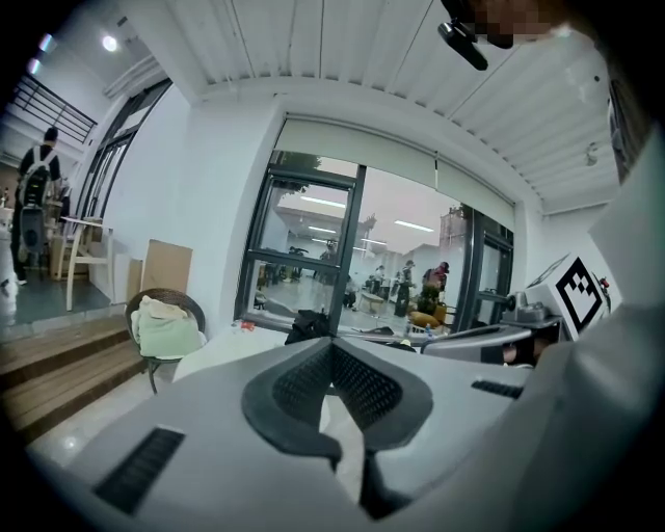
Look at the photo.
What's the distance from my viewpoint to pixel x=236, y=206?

3.5 feet

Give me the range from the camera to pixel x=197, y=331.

2.6 feet

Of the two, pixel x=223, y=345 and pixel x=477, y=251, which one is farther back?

pixel x=477, y=251

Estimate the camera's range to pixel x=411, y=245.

5.5 feet

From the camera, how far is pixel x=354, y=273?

5.3 feet

